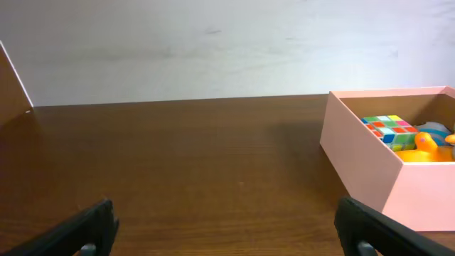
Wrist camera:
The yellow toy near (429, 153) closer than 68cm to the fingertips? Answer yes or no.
Yes
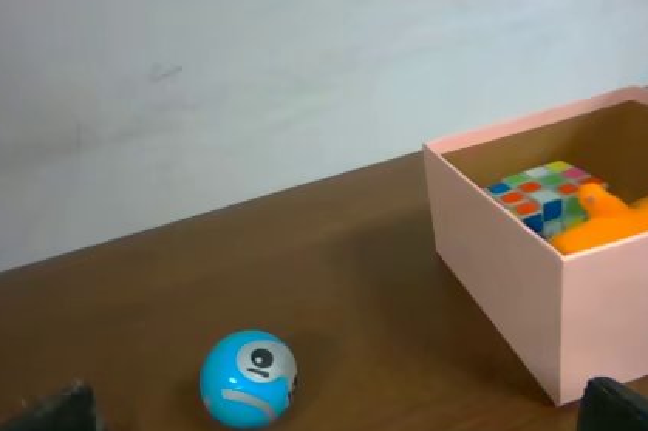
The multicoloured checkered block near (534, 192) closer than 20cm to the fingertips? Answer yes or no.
No
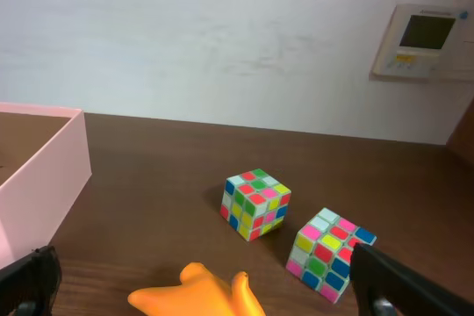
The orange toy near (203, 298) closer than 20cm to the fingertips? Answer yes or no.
Yes
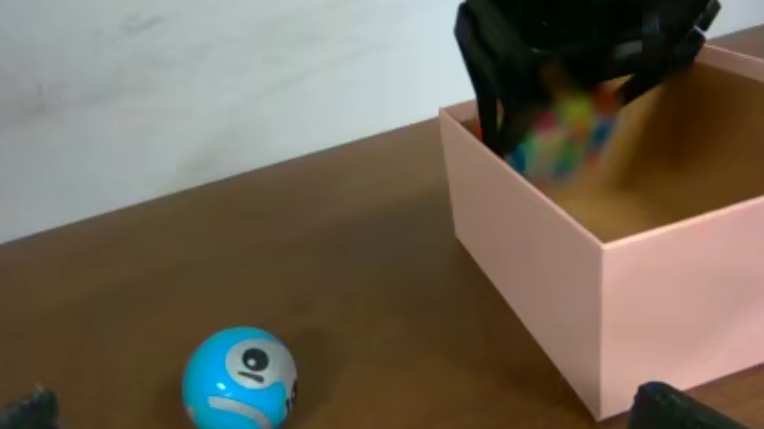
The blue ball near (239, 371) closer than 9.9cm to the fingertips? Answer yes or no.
No
